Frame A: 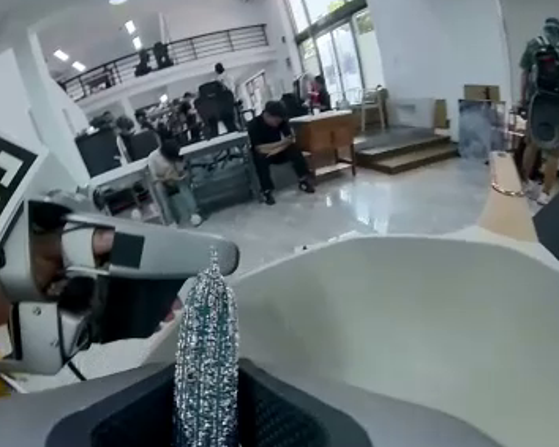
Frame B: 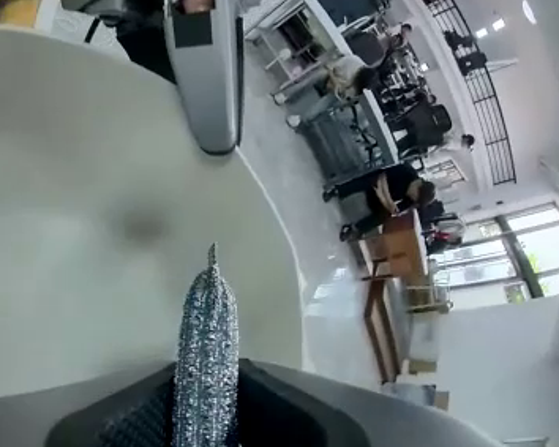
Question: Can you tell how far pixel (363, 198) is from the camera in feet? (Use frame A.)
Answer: 7.8 feet

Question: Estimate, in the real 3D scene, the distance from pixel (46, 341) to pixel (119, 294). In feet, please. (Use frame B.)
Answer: 0.2 feet

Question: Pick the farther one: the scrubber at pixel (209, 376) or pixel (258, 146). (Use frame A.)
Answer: pixel (258, 146)

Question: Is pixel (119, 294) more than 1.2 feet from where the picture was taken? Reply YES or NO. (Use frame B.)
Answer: NO

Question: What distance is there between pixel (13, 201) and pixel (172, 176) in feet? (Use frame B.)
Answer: 0.4 feet

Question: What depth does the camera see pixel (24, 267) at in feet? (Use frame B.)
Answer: 0.3 feet

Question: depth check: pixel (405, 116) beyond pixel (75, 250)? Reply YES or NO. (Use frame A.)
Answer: YES

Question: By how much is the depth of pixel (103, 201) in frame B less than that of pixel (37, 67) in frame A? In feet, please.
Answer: 4.0 feet

